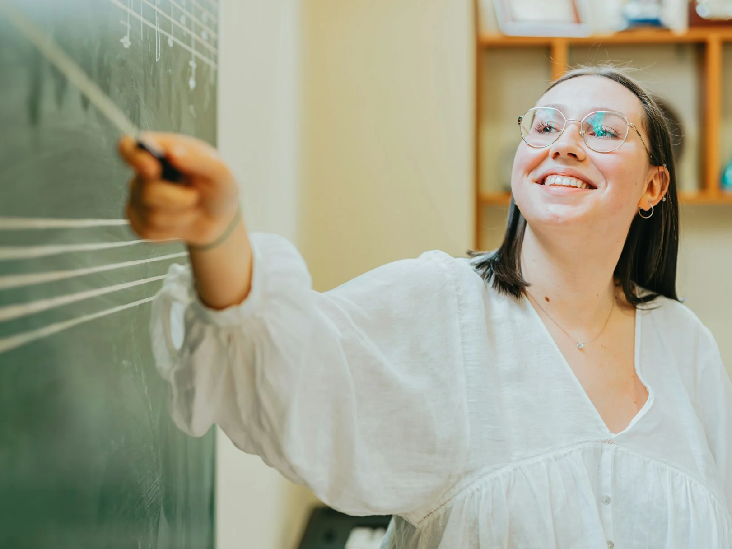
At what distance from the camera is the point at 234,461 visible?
1453 mm

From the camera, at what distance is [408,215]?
8.91 ft

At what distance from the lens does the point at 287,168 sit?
2.12 meters

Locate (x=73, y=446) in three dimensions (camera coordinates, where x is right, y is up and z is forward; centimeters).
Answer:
(-25, -15, 64)

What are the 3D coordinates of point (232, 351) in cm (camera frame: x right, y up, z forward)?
(-13, -7, 71)

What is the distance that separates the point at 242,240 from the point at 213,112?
0.54 meters

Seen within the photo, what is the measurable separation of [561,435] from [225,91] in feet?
2.57

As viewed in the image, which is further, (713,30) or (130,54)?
(713,30)

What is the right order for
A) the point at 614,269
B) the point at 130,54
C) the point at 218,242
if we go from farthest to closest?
the point at 614,269
the point at 130,54
the point at 218,242

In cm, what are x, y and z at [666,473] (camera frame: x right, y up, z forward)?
(48, -32, 118)

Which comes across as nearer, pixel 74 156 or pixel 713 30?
pixel 74 156

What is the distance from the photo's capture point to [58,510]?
0.62 m

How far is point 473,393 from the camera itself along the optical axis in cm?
110

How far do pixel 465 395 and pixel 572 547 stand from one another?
0.28m

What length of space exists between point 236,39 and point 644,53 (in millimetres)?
2137

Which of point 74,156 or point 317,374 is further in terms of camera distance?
point 317,374

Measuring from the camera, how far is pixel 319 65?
270cm

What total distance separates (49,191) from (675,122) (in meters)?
2.79

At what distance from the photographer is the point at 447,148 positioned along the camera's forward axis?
2.70 meters

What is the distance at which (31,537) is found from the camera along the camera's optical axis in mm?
576

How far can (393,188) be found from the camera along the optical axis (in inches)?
107

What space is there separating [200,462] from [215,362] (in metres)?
0.45

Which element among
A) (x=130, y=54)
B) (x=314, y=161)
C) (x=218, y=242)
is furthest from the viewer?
(x=314, y=161)
